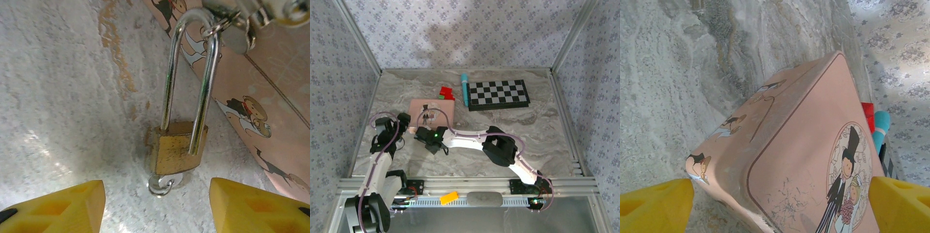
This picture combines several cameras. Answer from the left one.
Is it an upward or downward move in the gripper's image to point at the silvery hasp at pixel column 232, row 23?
Up
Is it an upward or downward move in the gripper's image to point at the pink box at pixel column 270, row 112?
Up
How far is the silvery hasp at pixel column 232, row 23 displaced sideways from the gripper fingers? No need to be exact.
2 centimeters right
